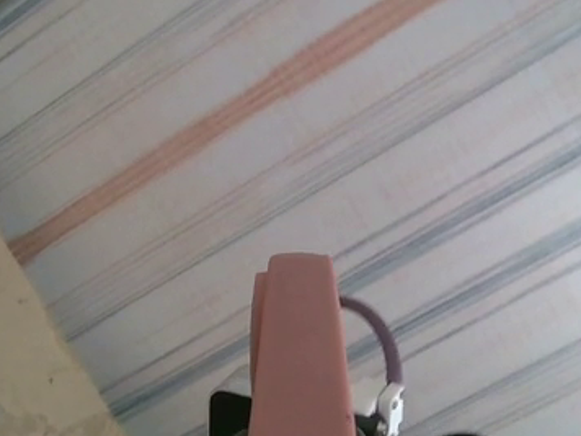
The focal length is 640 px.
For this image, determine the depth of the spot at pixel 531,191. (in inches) 26.6 in
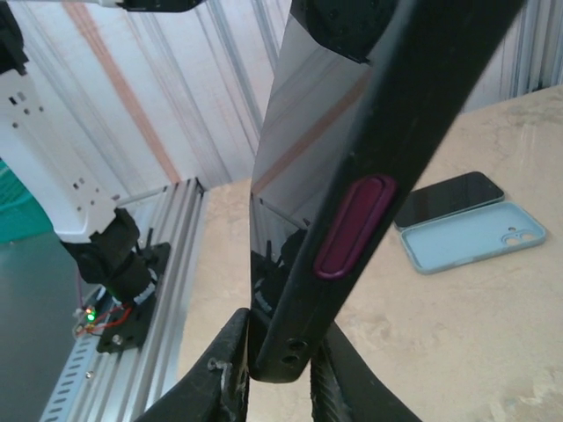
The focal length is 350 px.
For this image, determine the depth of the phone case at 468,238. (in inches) 16.7 in
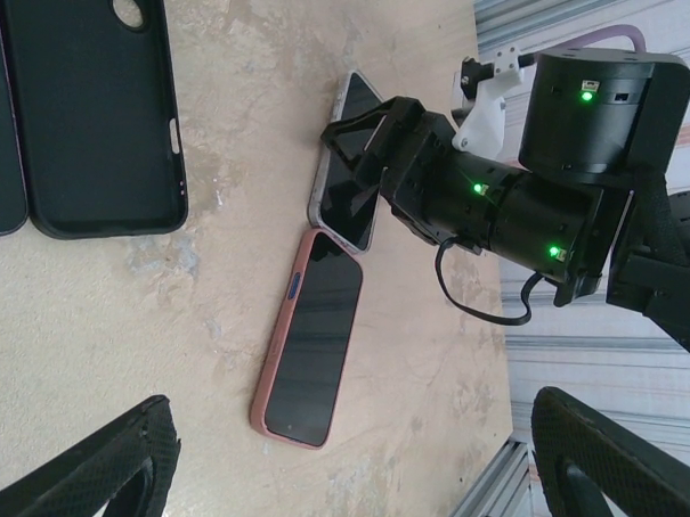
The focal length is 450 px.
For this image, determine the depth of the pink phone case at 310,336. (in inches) 12.4 in
